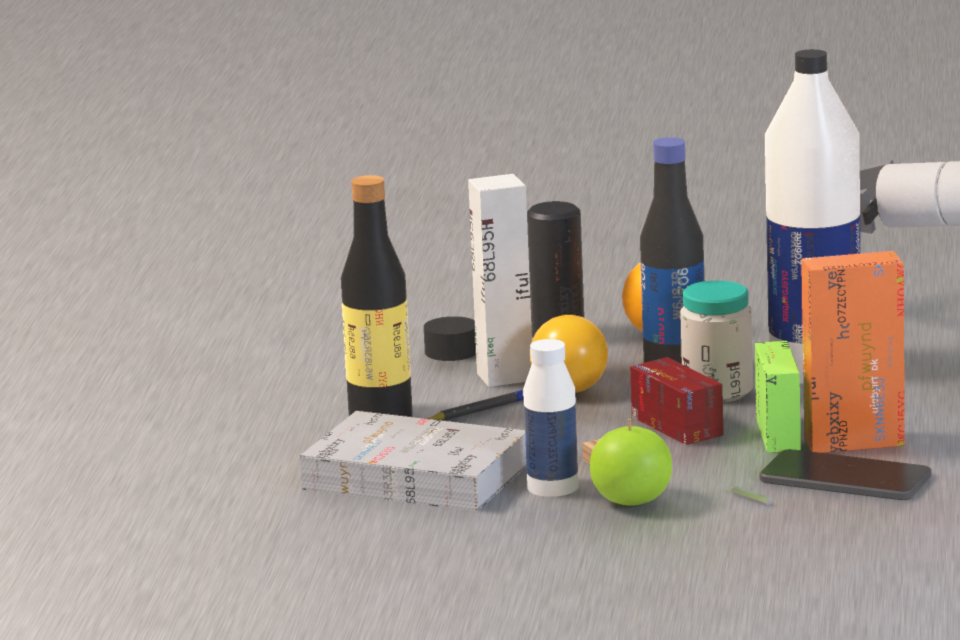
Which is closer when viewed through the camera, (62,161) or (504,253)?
(504,253)

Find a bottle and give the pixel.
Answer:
(668, 253)

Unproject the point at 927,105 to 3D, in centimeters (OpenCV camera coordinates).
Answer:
(52.7, -25.3, 440.1)

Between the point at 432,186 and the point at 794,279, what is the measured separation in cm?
77.2

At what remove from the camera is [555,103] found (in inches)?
176.26

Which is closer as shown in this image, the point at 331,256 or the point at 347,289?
the point at 347,289

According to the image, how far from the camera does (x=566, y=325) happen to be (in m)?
3.50

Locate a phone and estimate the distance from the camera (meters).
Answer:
[846, 474], 3.286 meters

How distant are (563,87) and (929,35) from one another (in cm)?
49.5

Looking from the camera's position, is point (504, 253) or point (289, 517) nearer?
point (289, 517)

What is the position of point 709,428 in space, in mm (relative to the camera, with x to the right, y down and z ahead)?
(209, 99, 3400)

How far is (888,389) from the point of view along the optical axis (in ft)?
10.98

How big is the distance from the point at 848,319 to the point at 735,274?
0.53m

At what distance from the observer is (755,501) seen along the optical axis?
325.6 centimetres

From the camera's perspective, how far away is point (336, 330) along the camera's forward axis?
3732 millimetres

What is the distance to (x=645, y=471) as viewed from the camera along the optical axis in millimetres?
3226

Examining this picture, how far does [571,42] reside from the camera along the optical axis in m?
4.74

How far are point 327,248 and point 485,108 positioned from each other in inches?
21.42

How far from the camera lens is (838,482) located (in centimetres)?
326.9
